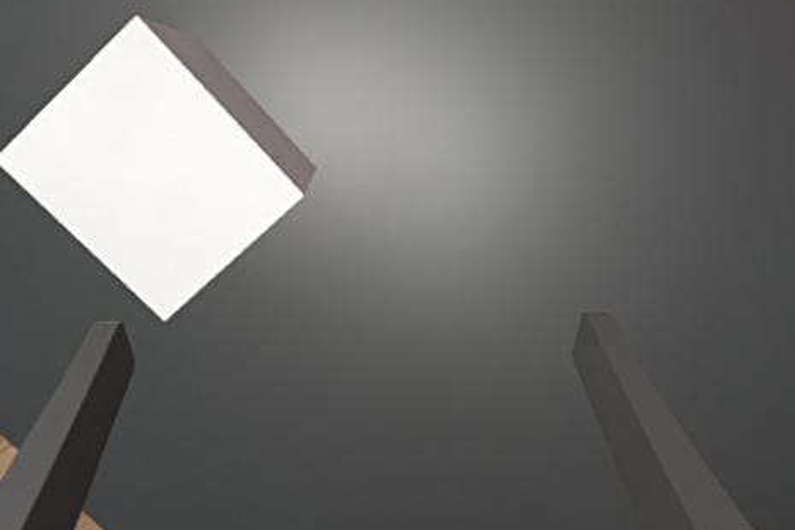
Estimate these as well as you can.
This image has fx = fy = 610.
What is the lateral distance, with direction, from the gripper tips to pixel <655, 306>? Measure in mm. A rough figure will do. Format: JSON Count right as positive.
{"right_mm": 180}
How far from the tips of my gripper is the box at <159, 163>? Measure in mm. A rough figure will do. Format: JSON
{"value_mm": 160}
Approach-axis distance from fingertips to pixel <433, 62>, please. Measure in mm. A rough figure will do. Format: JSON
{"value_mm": 242}
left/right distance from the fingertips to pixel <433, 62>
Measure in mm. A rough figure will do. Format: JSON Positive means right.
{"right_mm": 44}
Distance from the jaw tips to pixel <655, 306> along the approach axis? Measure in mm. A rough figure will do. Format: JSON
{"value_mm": 191}
